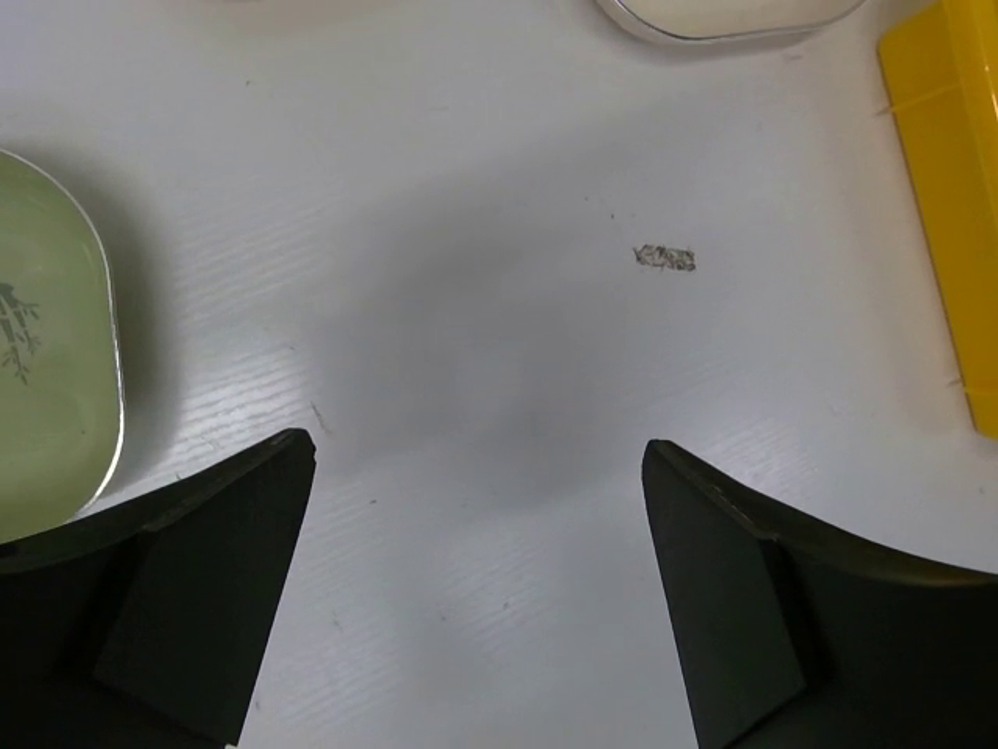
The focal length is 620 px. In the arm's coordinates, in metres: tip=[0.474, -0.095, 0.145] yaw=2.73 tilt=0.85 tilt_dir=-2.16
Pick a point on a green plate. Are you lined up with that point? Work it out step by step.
Green plate: pixel (60, 373)
Spot straight below the gripper: (432, 404)
Offset right in the image ≈ -0.148 m
Offset up in the image ≈ 0.014 m
Image right, in the arm's axes = (cos(yaw), sin(yaw)) = (cos(2.73), sin(2.73)) = (-0.916, 0.400)
Image up, in the arm's axes = (-sin(yaw), cos(yaw)) = (-0.400, -0.916)
Move = offset right · image right + offset up · image up = -0.148 · (-0.916, 0.400) + 0.014 · (-0.400, -0.916) = (0.130, -0.072) m
Target = tip + move = (0.474, -0.095) + (0.130, -0.072) = (0.604, -0.167) m
Distance to move = √(0.130² + (-0.072)²) = 0.149 m
Lined up (within 0.02 m)? 0.149 ≥ 0.02, so no
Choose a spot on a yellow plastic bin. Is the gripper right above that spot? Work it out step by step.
Yellow plastic bin: pixel (941, 55)
Spot straight below the gripper: (432, 404)
Offset right in the image ≈ 0.214 m
Offset up in the image ≈ 0.152 m
Image right, in the arm's axes = (cos(yaw), sin(yaw)) = (cos(2.73), sin(2.73)) = (-0.916, 0.400)
Image up, in the arm's axes = (-sin(yaw), cos(yaw)) = (-0.400, -0.916)
Move = offset right · image right + offset up · image up = 0.214 · (-0.916, 0.400) + 0.152 · (-0.400, -0.916) = (-0.257, -0.054) m
Target = tip + move = (0.474, -0.095) + (-0.257, -0.054) = (0.217, -0.149) m
Distance to move = √((-0.257)² + (-0.054)²) = 0.263 m
Lined up (within 0.02 m)? 0.263 ≥ 0.02, so no
